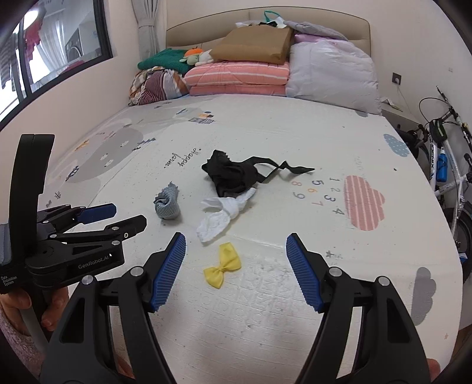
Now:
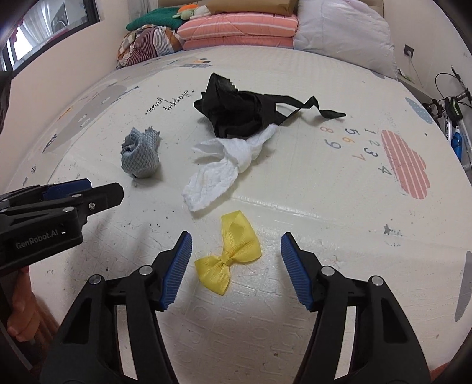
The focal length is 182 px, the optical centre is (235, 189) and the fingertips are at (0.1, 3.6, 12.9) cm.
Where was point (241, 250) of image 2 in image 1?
[229, 263]
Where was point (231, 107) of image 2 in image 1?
[226, 177]
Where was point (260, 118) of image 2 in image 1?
[244, 184]
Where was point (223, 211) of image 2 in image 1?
[220, 242]
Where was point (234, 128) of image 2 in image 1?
[228, 190]
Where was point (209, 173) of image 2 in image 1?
[212, 219]
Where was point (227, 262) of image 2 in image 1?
[222, 270]
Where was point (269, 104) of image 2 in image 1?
[251, 172]
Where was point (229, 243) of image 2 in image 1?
[222, 259]
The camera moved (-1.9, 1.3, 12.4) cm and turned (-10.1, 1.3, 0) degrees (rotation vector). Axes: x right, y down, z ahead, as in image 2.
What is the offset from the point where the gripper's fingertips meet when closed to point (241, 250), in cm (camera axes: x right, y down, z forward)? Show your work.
In image 1: (229, 263)
Lens distortion: too large to triangulate
Depth by eye: about 14.4 cm
Right of the camera = (x - centre x) * depth / focal length = (241 - 235) * 14.4 / 182 = 0.5 cm
Down from the camera = (y - centre y) * depth / focal length = (250 - 189) * 14.4 / 182 = 4.8 cm
From the fingertips = (right, down, depth) - fingertips = (0.5, 4.8, 14.4) - (0.1, 3.6, 12.9) = (0.4, 1.2, 1.5) cm
Between the fingers? maybe
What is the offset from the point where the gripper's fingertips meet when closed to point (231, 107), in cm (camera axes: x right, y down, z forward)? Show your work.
In image 1: (226, 177)
Lens distortion: too large to triangulate
Depth by eye: about 18.7 cm
Right of the camera: about -0.5 cm
Down from the camera: about -9.0 cm
From the fingertips = (right, down, depth) - fingertips = (-0.5, -9.0, 18.7) - (0.1, 3.6, 12.9) = (-0.6, -12.6, 5.8) cm
Between the fingers? no
